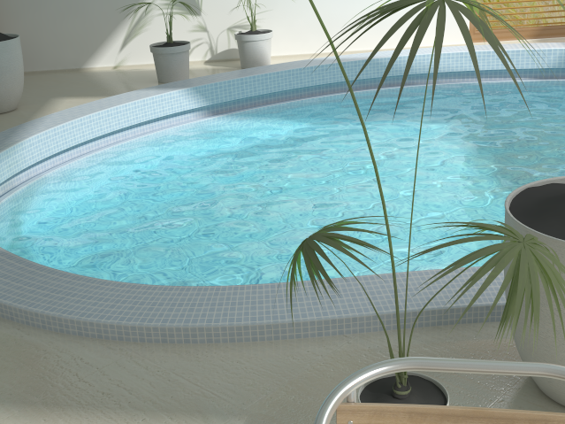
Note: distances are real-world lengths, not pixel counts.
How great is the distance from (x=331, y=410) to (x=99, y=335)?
1877 millimetres

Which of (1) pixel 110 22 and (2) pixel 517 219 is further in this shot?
(1) pixel 110 22

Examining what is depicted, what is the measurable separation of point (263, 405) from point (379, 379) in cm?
59

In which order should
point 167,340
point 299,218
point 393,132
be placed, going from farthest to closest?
1. point 393,132
2. point 299,218
3. point 167,340

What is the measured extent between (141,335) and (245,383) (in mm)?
538

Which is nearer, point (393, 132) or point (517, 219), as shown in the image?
point (517, 219)

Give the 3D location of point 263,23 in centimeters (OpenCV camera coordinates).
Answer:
(-21, -211, 880)

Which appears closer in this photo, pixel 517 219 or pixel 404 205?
pixel 517 219

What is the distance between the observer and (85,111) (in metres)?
6.62

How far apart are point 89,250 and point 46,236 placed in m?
0.41

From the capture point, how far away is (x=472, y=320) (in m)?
3.12

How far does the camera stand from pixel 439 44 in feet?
4.90

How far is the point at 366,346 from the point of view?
301 cm

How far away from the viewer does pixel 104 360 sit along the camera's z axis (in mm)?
3007

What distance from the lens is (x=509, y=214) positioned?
2.47 m

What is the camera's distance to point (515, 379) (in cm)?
275

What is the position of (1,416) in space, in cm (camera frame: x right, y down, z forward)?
(-97, 71, 270)

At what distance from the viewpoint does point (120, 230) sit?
16.2 feet

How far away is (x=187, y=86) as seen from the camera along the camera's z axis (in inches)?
289

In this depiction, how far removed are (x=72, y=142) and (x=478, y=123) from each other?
346 centimetres

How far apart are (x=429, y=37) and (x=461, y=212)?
4.50 m

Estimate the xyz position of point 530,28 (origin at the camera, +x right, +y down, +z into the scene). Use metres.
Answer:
(2.87, -2.12, 9.14)

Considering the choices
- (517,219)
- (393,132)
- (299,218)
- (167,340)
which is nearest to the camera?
(517,219)
